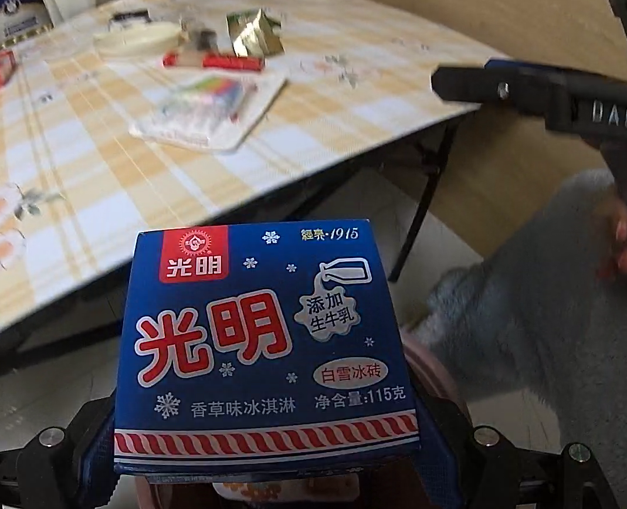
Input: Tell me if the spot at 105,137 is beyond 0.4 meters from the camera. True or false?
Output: false
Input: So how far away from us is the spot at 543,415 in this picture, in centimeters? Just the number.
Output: 62.8
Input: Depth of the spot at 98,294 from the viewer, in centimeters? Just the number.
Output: 12.3
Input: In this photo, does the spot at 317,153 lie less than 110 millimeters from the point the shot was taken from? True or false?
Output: false
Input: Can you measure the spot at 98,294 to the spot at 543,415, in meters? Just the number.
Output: 0.858
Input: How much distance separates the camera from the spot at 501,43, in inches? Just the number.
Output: 22.2
